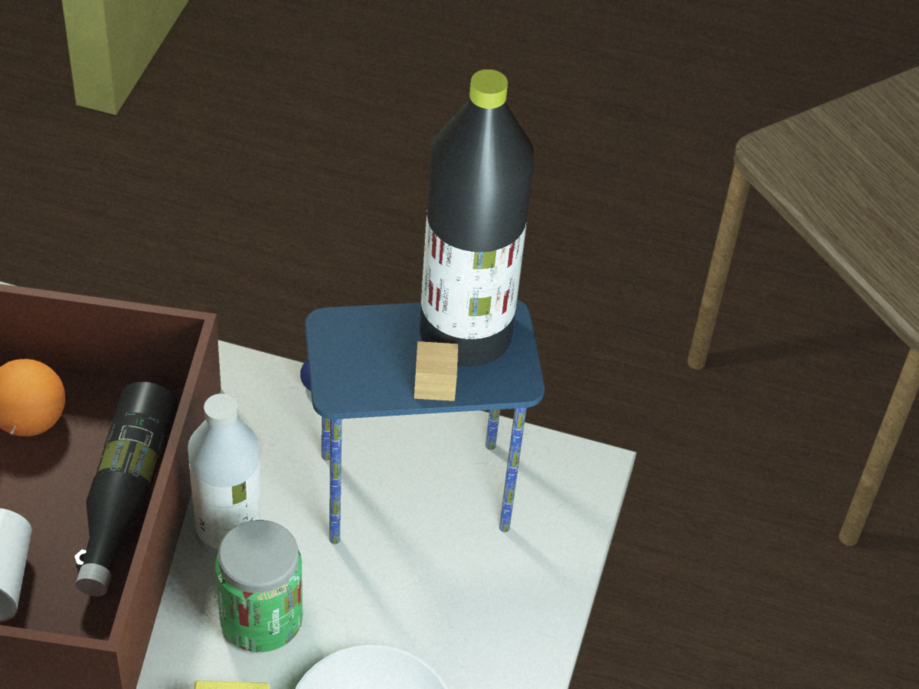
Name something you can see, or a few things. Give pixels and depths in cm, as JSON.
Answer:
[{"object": "bottle", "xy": [223, 473], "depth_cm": 168.5}]

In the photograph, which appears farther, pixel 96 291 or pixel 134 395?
pixel 96 291

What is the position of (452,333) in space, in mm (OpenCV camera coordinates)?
(-7, -10, 1652)

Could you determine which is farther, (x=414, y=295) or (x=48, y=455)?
(x=414, y=295)

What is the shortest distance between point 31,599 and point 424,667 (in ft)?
1.274

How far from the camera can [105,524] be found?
1.747 meters

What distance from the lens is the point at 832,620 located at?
2555 mm

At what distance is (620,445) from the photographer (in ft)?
8.974

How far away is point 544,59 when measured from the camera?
10.842 ft

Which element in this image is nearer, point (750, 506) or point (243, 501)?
point (243, 501)

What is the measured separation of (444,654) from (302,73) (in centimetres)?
171.9

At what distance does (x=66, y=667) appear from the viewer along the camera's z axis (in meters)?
1.611

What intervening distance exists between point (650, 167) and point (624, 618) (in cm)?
92.0

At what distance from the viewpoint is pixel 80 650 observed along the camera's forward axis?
1.585 meters

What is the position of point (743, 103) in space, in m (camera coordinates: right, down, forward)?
(0.511, -0.433, 3.257)

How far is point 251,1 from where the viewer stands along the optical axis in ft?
11.033

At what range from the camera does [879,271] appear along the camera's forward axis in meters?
2.365

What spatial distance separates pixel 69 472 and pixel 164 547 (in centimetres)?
17.1
